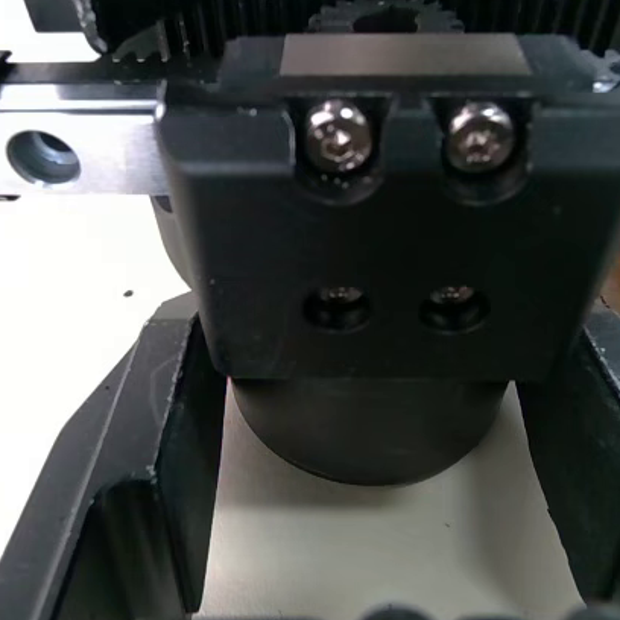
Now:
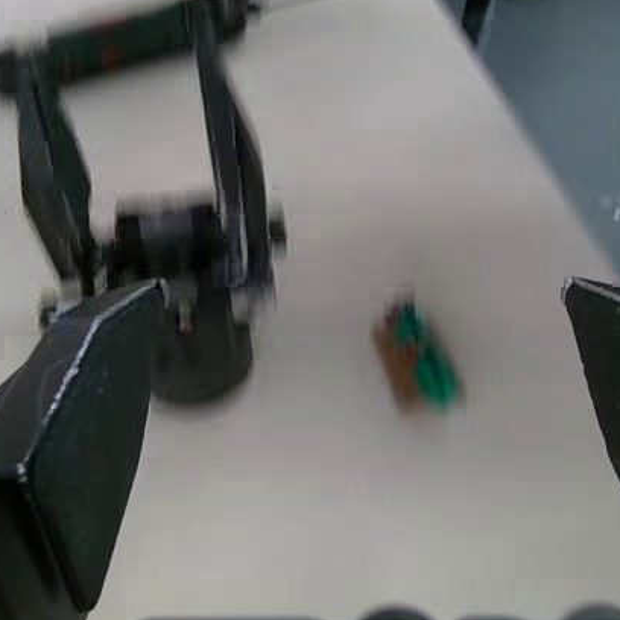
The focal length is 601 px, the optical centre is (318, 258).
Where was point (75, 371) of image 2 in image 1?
on the gripper
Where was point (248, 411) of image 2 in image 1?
hidden
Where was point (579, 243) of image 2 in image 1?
out of view
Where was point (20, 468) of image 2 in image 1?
on the gripper
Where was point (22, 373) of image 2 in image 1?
on the gripper
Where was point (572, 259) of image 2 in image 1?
out of view
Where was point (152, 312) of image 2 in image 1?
on the gripper
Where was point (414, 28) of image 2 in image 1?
out of view
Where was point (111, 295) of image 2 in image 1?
on the gripper
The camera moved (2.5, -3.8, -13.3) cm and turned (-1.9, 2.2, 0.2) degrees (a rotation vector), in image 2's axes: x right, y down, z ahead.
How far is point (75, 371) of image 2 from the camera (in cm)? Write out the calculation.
Match in image 1: it moves with the camera, so can't triangulate
Estimated depth: about 6.7 cm
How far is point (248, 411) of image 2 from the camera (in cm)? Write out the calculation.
Match in image 1: hidden, so can't triangulate
Estimated depth: about 23.5 cm
